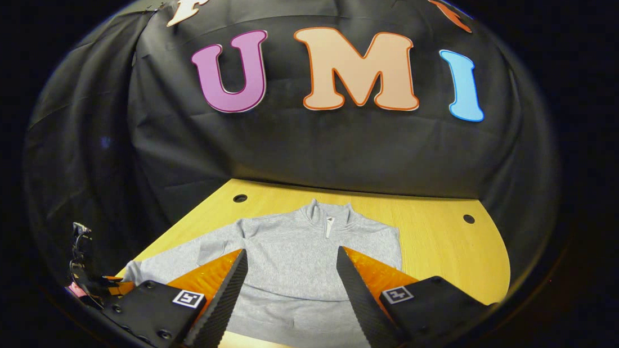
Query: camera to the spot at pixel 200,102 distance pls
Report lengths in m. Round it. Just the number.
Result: 0.52
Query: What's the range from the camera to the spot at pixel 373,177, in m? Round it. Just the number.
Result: 0.59
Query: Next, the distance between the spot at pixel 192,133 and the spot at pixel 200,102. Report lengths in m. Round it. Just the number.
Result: 0.14
